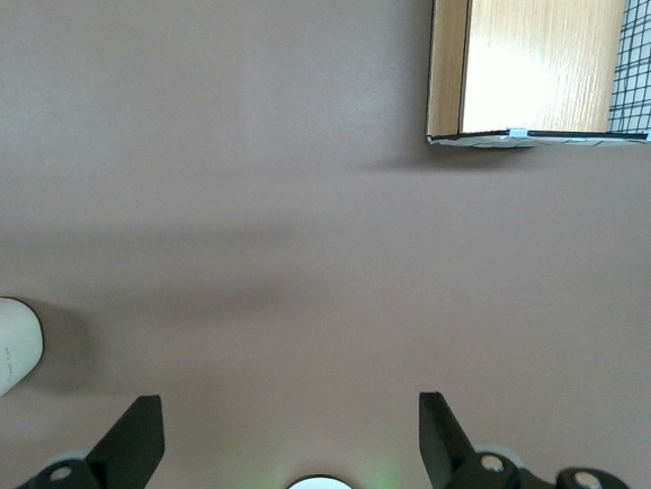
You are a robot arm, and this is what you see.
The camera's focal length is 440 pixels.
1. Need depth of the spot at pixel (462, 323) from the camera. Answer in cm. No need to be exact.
67 centimeters
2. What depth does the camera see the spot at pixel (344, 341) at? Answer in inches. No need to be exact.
26 inches
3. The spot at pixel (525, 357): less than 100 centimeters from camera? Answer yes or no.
yes
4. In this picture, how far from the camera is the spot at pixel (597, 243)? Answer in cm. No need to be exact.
65 centimeters
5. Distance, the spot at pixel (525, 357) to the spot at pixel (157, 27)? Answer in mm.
721 millimeters
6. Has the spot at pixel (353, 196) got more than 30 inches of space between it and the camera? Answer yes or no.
no
